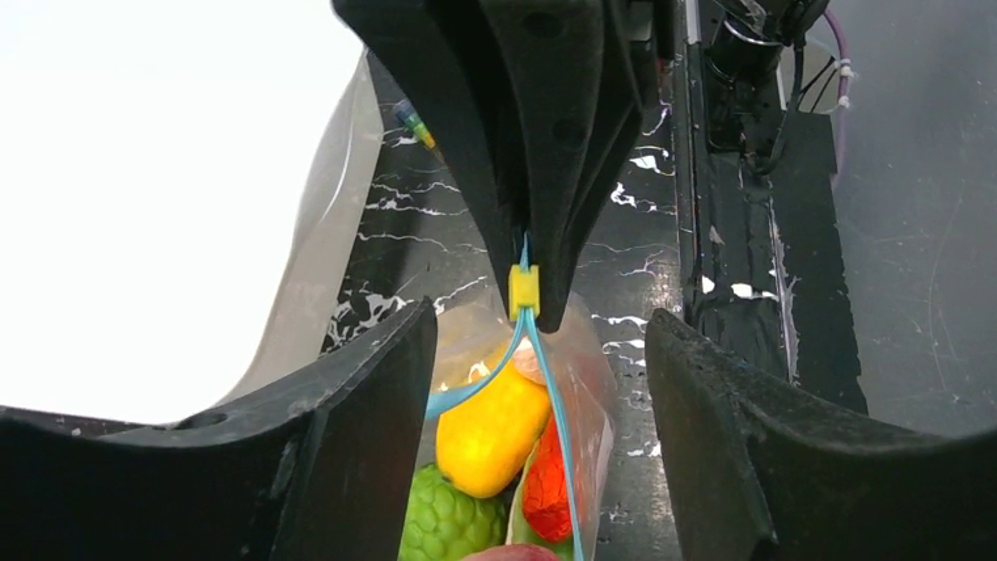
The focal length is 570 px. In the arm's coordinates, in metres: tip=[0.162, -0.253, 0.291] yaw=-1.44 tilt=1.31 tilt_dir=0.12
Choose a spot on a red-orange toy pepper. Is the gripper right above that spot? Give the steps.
Red-orange toy pepper: pixel (545, 509)
Going straight down, the gripper lands at: (528, 427)
Gap right in the picture ~ 0.008 m
Gap up in the picture ~ -0.043 m
Picture right, in the arm's axes = (cos(yaw), sin(yaw)) = (cos(-1.44), sin(-1.44)) = (0.130, -0.991)
Picture up, in the arm's axes = (-sin(yaw), cos(yaw)) = (0.991, 0.130)
Move = gap right * picture right + gap up * picture up = 0.008 * (0.130, -0.991) + (-0.043) * (0.991, 0.130) = (-0.042, -0.014) m
Goal = tip + move = (0.162, -0.253) + (-0.042, -0.014) = (0.120, -0.267) m
Length of the move = sqrt((-0.042)**2 + (-0.014)**2) = 0.044 m
Lined up (within 0.02 m)? 0.044 >= 0.02, so no
